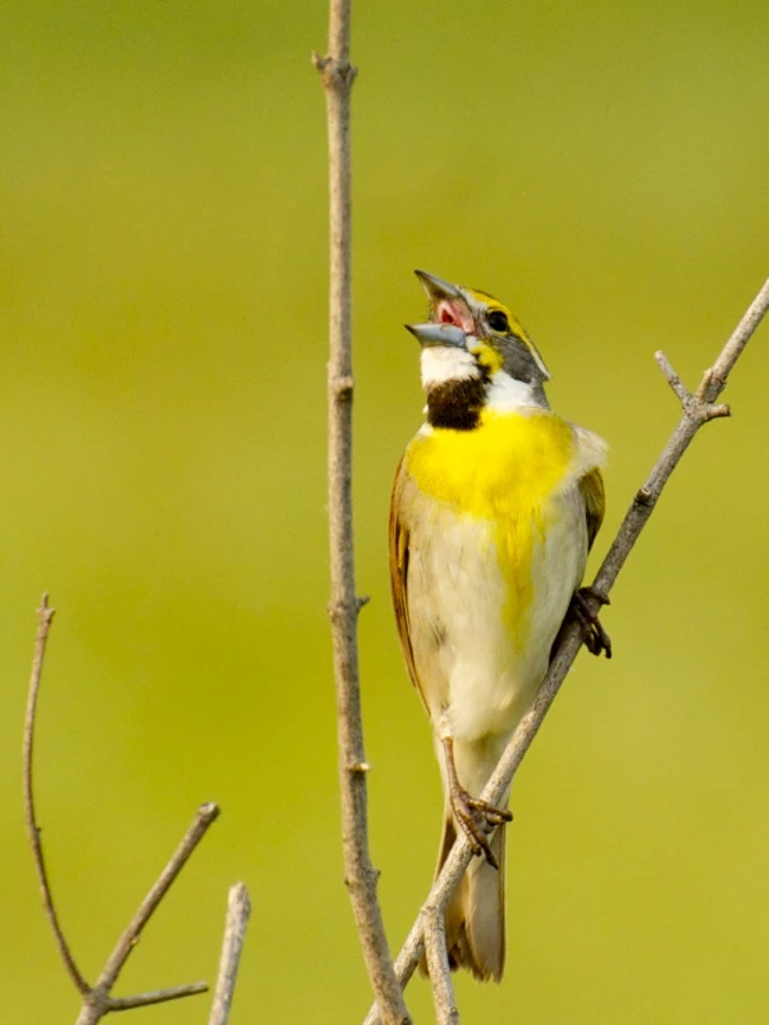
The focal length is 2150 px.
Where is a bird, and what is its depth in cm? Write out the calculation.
Location: (485, 570)
Endpoints: (479, 975), (490, 298)
Apparent span = sqrt((490 - 479)^2 + (975 - 298)^2) = 677 px
Actual span ≈ 15.9 cm
Depth = focal length * actual span / apparent span = 2150 * 15.9 / 677 = 50.5 cm
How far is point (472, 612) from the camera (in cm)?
50.8
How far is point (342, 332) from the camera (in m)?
0.333
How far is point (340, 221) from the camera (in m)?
0.332
